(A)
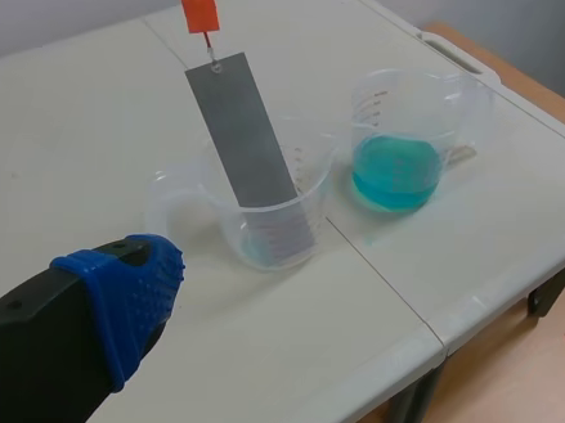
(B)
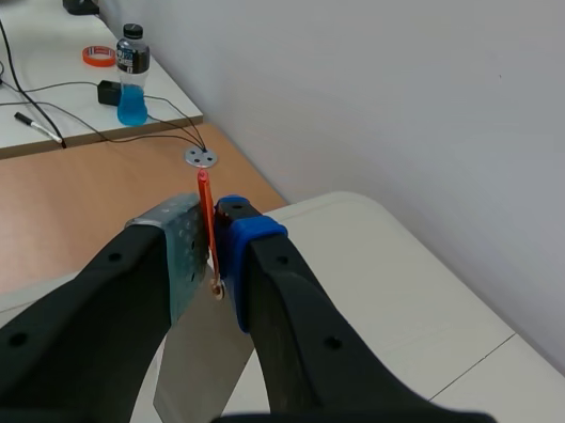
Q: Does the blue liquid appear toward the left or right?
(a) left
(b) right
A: (a) left
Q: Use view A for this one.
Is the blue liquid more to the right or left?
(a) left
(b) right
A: (b) right
